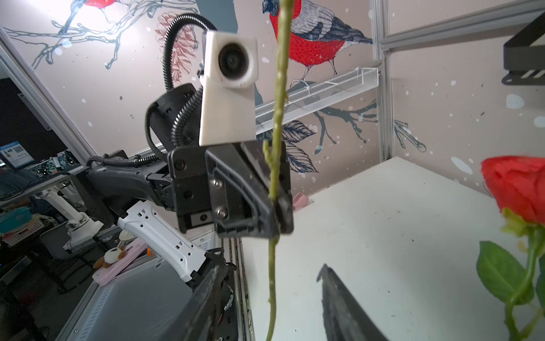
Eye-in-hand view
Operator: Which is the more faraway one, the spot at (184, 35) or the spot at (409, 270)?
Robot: The spot at (184, 35).
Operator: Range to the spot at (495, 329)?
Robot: 32.3 cm.
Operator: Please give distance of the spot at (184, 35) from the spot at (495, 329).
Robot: 91.1 cm.
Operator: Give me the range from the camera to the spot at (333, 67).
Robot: 68.5 cm.
